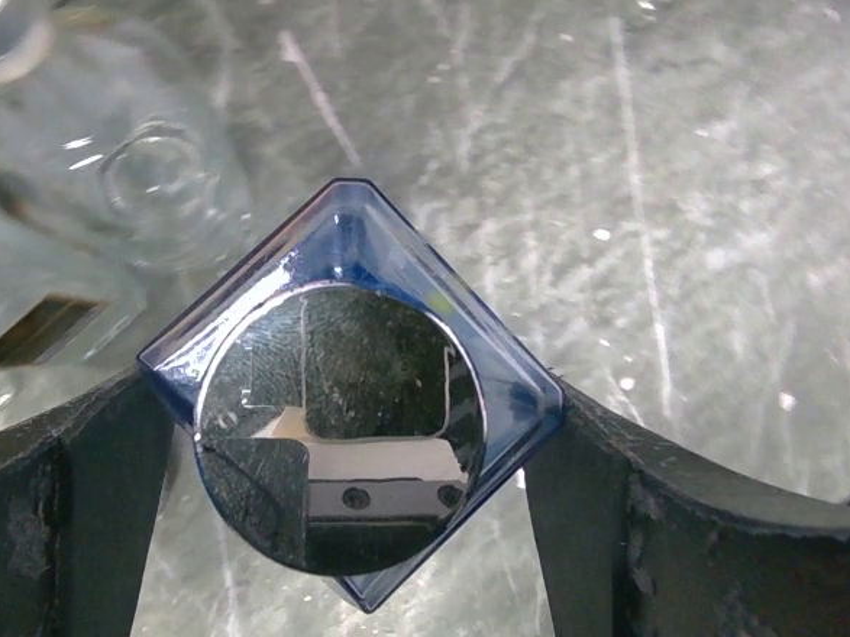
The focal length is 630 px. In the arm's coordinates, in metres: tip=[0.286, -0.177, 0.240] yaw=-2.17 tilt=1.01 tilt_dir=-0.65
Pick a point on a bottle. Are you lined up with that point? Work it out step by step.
Bottle: at (94, 119)
Spot straight below the gripper: (350, 366)
Offset right in the picture ≈ -0.091 m
Offset up in the picture ≈ 0.088 m
Picture right, in the arm's axes = (cos(yaw), sin(yaw)) = (cos(-2.17), sin(-2.17)) = (-0.564, -0.826)
Picture up, in the arm's axes = (-sin(yaw), cos(yaw)) = (0.826, -0.564)
Move = offset right · picture right + offset up · picture up = -0.091 · (-0.564, -0.826) + 0.088 · (0.826, -0.564) = (0.124, 0.026) m
Target = tip + move = (0.286, -0.177) + (0.124, 0.026) = (0.410, -0.151) m
Length of the move = √(0.124² + 0.026²) = 0.127 m
Lined up (within 0.02 m)? 0.127 ≥ 0.02, so no
